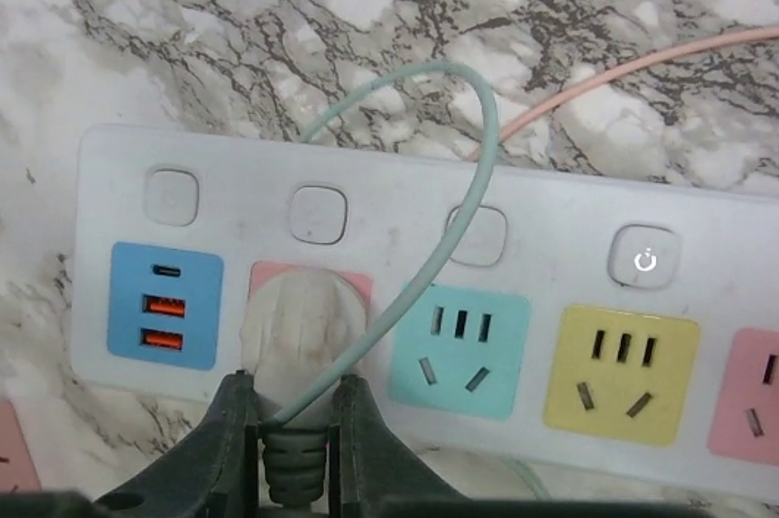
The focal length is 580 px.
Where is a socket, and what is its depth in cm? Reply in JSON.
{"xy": [621, 368], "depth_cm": 15.2}
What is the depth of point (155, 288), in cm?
16.3
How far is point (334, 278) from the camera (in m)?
0.15
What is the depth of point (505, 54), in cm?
17.9
